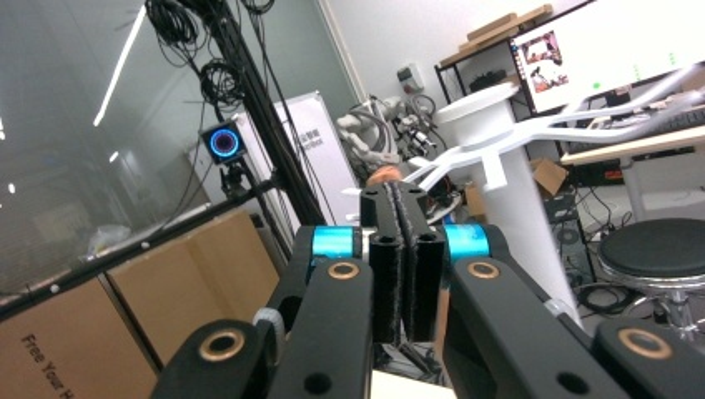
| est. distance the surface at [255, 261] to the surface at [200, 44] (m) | 1.2 |
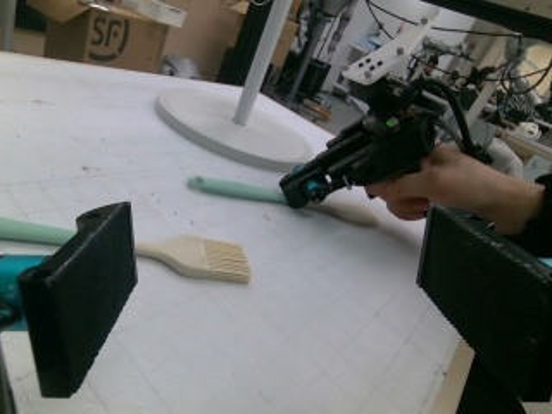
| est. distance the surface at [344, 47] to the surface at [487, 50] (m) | 1.5 |
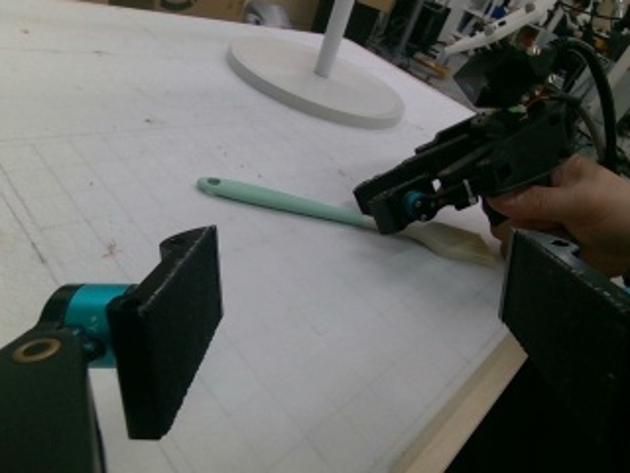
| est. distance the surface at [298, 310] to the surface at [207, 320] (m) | 0.1 |
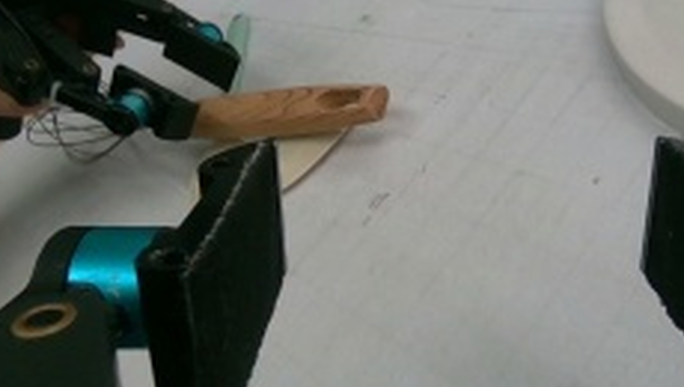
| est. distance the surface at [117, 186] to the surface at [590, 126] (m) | 0.3 |
